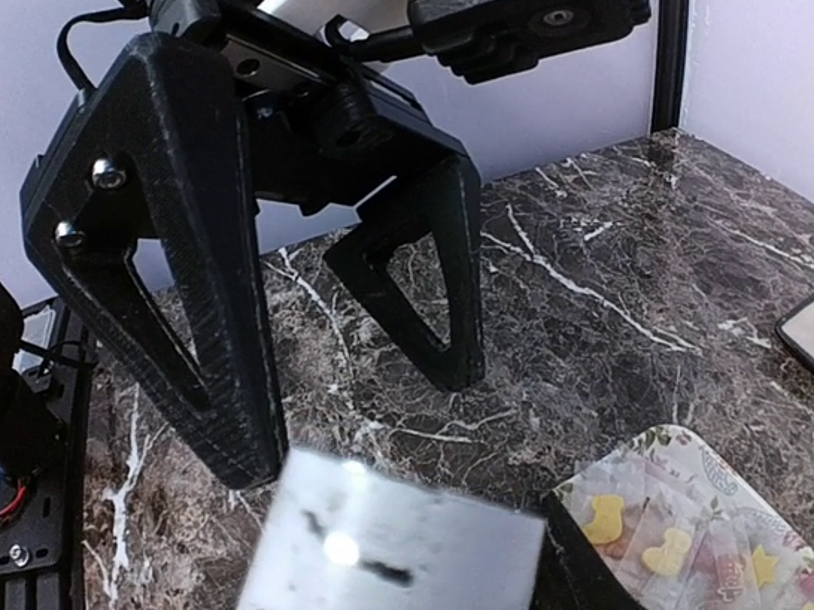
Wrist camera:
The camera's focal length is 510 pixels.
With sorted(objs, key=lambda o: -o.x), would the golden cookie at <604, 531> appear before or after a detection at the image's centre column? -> Before
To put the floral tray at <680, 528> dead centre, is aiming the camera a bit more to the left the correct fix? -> No
